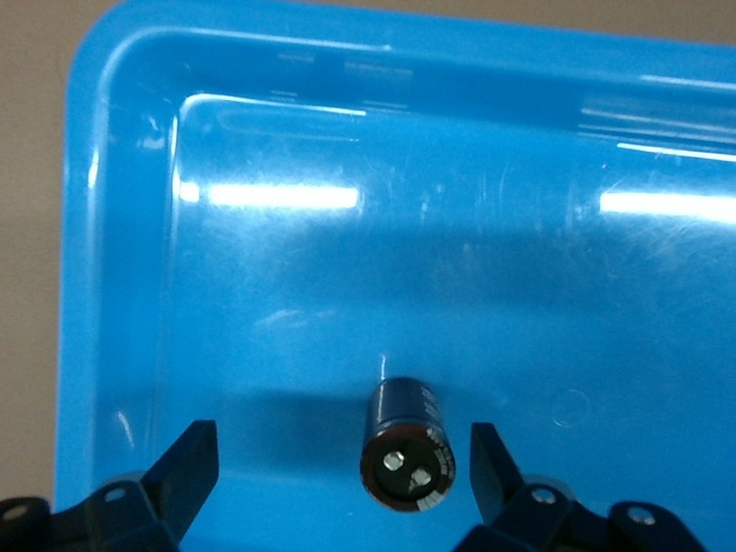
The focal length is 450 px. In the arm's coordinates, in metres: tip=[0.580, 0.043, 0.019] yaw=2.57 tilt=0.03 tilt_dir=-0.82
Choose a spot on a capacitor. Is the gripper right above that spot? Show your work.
Capacitor: at (406, 443)
Where the gripper would land: (348, 424)
Gap right in the picture: about 0.022 m
Gap up in the picture: about 0.013 m (as if seen from straight overhead; perspective puts the point's pixel below the landing spot)
Picture right, in the arm's axes = (cos(yaw), sin(yaw)) = (cos(2.57), sin(2.57)) = (-0.841, 0.541)
Picture up, in the arm's axes = (-sin(yaw), cos(yaw)) = (-0.541, -0.841)
Move = gap right * picture right + gap up * picture up = 0.022 * (-0.841, 0.541) + 0.013 * (-0.541, -0.841) = (-0.026, 0.001) m
Target = tip + move = (0.580, 0.043) + (-0.026, 0.001) = (0.554, 0.044) m
Distance to move = sqrt((-0.026)^2 + 0.001^2) = 0.026 m
Lined up (within 0.02 m)? 0.026 >= 0.02, so no
